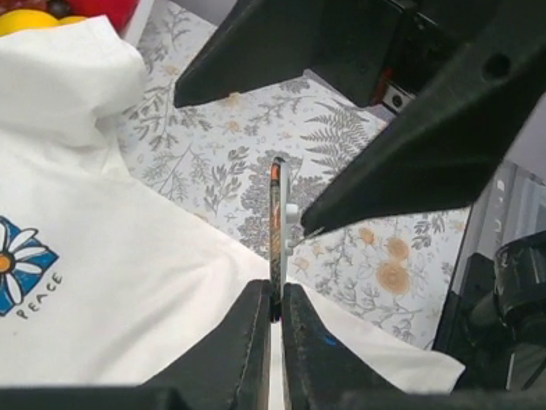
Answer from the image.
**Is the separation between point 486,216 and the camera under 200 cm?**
yes

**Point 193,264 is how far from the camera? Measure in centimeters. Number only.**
52.8

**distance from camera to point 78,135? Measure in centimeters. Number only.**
53.9

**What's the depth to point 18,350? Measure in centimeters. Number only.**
43.6

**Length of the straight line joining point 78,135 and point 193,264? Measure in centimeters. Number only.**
17.0

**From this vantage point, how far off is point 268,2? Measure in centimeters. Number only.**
21.9

